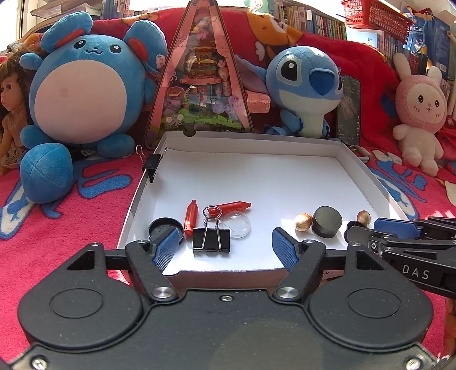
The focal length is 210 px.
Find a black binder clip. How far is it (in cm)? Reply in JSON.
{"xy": [208, 239], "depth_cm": 18.1}
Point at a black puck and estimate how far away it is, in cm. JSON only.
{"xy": [327, 224], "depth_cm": 20.0}
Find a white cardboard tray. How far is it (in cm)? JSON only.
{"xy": [287, 176], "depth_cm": 29.2}
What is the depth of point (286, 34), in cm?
34.2
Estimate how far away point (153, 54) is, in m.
0.273
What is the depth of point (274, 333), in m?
0.043
